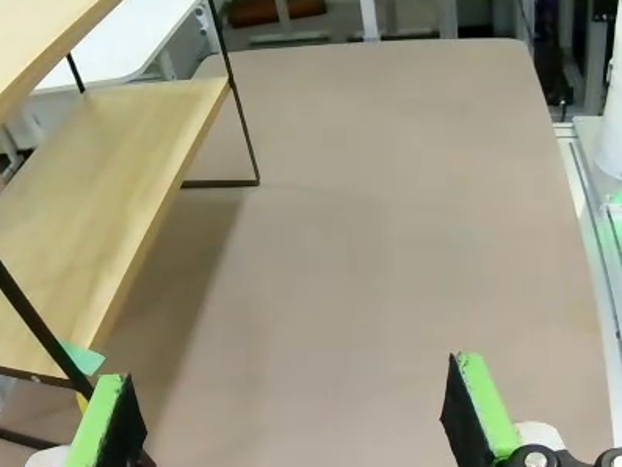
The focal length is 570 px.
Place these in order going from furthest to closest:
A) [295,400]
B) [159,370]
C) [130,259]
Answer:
1. [159,370]
2. [295,400]
3. [130,259]

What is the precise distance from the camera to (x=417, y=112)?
80.4cm

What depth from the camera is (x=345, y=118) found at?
2.690ft

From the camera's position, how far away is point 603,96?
72.40 inches

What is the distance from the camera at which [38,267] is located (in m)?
0.438

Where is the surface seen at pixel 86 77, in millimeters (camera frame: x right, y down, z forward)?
(-460, -323, 1085)

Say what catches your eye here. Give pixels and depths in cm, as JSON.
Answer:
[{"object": "shelf", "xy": [28, 43], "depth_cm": 32.7}, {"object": "green paper scrap", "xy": [82, 361], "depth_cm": 36.1}]

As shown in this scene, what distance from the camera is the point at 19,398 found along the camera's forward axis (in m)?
0.536

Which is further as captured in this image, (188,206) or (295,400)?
(188,206)

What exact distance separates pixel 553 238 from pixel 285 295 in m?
0.300

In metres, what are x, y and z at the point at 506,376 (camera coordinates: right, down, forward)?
(0.178, 0.129, 0.485)

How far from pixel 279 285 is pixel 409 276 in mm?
138

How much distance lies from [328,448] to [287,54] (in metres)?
0.742

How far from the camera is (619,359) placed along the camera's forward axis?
62.0 cm

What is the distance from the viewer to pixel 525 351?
0.500 metres

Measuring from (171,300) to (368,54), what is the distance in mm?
574

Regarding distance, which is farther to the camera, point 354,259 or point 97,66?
point 97,66

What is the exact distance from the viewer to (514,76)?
0.842 metres
